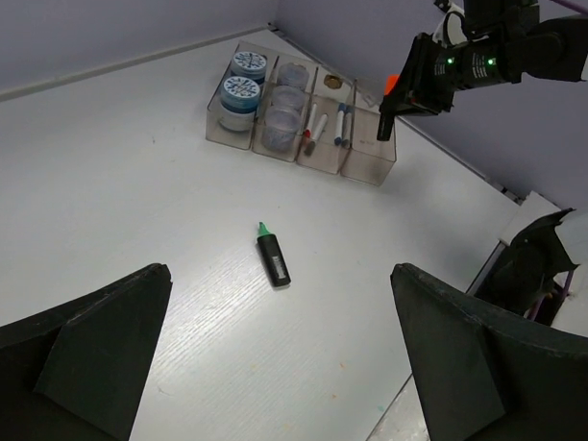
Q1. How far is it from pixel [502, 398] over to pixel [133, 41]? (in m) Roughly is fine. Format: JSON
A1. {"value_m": 0.83}

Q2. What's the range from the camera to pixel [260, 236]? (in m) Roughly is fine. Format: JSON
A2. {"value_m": 0.51}

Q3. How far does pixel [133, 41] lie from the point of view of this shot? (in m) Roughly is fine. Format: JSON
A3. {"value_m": 0.72}

